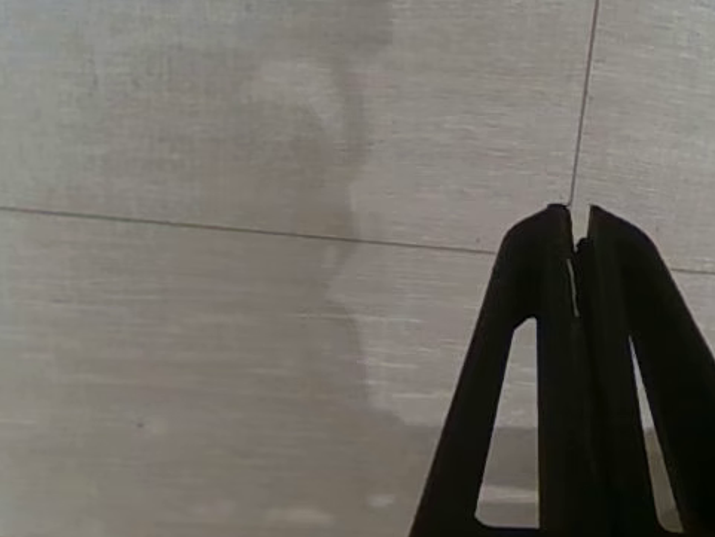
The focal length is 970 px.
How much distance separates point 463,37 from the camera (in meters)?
0.420

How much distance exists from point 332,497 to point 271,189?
17.5 cm

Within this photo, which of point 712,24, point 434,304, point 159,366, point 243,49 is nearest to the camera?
point 712,24

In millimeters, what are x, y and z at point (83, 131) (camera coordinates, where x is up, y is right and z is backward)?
(63, -123, -465)

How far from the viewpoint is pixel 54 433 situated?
0.536 m

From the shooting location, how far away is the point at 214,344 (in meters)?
0.500

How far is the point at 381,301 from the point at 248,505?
14.7 centimetres

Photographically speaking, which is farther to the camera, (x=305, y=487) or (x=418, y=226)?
(x=305, y=487)

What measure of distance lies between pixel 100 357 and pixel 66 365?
1.9 cm

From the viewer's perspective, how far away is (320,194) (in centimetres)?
45.9

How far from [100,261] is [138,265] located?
0.75 inches

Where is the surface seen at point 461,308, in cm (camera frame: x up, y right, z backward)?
(-1.9, 5.2, -47.0)

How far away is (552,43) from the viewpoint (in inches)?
16.29

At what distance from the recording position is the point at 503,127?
1.418 feet

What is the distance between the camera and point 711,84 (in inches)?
16.12

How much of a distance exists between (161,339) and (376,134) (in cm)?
15.6

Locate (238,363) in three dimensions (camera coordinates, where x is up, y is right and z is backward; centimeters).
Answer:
(-4.8, -5.8, -50.2)

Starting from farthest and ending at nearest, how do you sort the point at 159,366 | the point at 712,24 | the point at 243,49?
the point at 159,366 → the point at 243,49 → the point at 712,24

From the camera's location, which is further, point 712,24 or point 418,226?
point 418,226

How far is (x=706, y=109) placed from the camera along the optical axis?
41.4cm

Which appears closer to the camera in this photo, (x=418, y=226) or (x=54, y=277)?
(x=418, y=226)

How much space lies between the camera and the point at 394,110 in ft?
1.434
